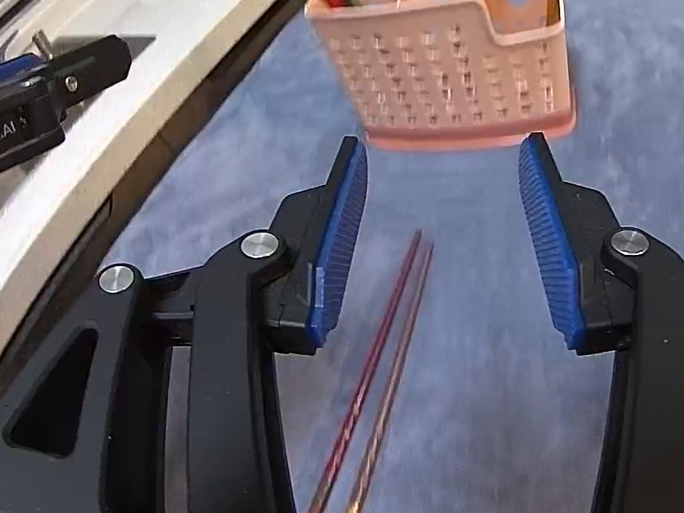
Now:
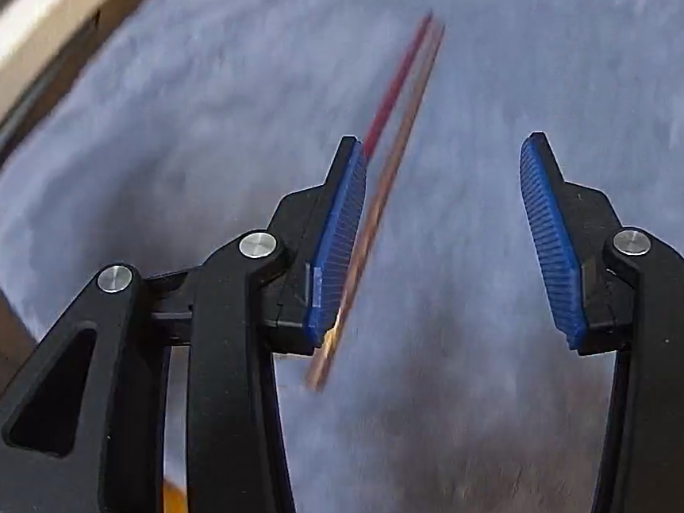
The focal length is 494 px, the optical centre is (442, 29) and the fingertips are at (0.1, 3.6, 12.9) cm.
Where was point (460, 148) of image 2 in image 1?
[451, 368]
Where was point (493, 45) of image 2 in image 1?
[480, 259]
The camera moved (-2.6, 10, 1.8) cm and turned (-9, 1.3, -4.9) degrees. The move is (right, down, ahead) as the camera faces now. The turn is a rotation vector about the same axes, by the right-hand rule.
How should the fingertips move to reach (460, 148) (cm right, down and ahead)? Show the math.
Match in image 1: (451, 368)
Lens distortion: too large to triangulate
Depth by eye ≈ 26.4 cm
Right of the camera = (x − centre x) × depth ÷ focal length = (460 − 442) × 26.4 ÷ 494 = 1.0 cm
Down from the camera = (y − centre y) × depth ÷ focal length = (148 − 29) × 26.4 ÷ 494 = 6.4 cm
Offset = (right, down, depth) − fingertips = (1.0, 6.4, 26.4) − (0.1, 3.6, 12.9) = (0.9, 2.8, 13.5) cm
Between the fingers? no
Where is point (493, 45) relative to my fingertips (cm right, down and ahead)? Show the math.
Match in image 1: (480, 259)
Lens distortion: too large to triangulate
Depth by eye ≈ 31.6 cm
Right of the camera = (x − centre x) × depth ÷ focal length = (493 − 442) × 31.6 ÷ 494 = 3.3 cm
Down from the camera = (y − centre y) × depth ÷ focal length = (45 − 29) × 31.6 ÷ 494 = 1.0 cm
Offset = (right, down, depth) − fingertips = (3.3, 1.0, 31.6) − (0.1, 3.6, 12.9) = (3.2, -2.6, 18.7) cm
Between the fingers? no
